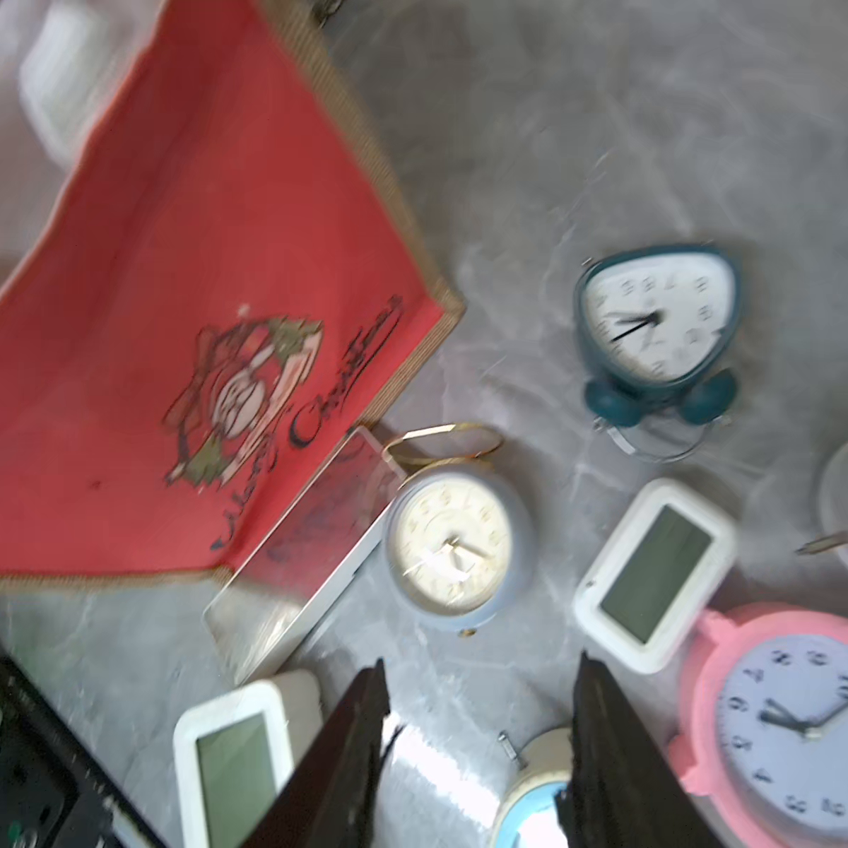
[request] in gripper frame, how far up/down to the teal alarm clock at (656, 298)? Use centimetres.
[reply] up by 2.6 centimetres
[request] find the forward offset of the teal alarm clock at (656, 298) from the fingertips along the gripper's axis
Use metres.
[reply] ~0.208 metres
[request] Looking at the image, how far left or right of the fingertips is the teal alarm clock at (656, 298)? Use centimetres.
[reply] right by 10.5 centimetres
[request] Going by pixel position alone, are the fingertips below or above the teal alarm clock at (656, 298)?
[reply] below
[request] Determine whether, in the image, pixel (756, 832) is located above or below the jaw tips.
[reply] below
